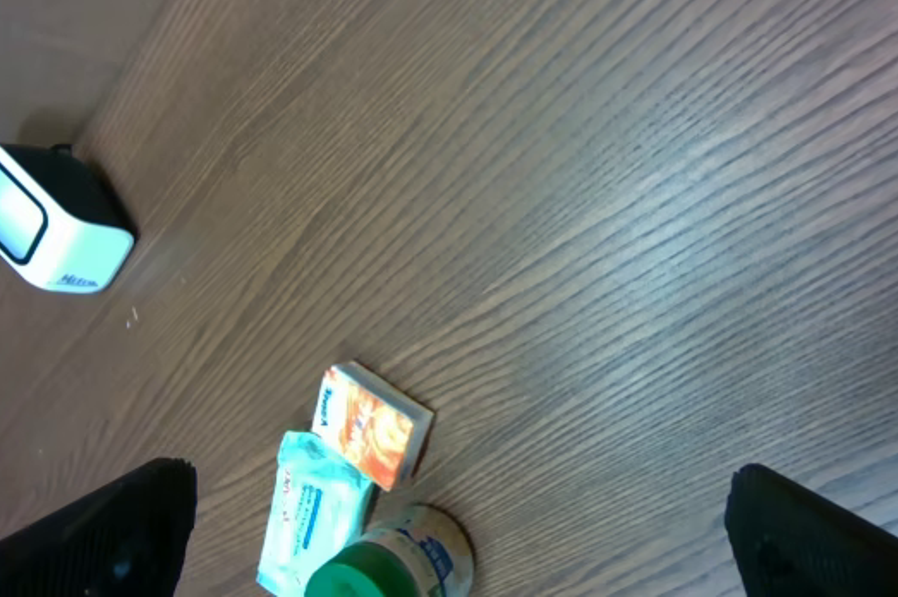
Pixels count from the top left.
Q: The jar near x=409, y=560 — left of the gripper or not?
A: yep
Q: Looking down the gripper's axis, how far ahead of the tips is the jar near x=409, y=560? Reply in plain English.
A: The along-axis distance from the fingertips to the jar near x=409, y=560 works out to 14.5 cm.
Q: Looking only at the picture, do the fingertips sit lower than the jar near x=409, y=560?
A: Nope.
